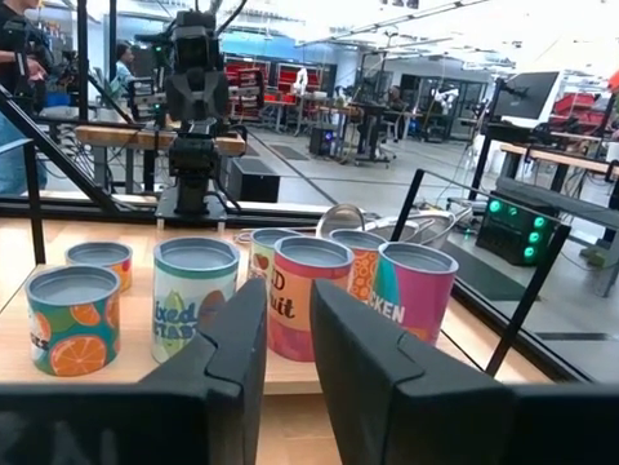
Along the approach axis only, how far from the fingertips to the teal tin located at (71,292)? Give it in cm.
17.3 cm
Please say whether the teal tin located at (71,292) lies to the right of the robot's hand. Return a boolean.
false
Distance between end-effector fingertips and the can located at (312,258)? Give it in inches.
9.1 in
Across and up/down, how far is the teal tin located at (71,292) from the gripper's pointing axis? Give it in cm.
left 14.3 cm, then down 9.0 cm
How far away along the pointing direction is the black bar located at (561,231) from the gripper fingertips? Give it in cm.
20.4 cm
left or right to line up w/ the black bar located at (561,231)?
right
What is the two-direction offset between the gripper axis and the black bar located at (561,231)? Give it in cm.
right 22.5 cm, then down 5.4 cm
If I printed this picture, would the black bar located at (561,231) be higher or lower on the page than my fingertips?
higher
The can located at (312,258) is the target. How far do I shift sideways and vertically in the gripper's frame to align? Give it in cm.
right 3.6 cm, then down 8.1 cm
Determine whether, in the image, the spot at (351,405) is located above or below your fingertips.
below
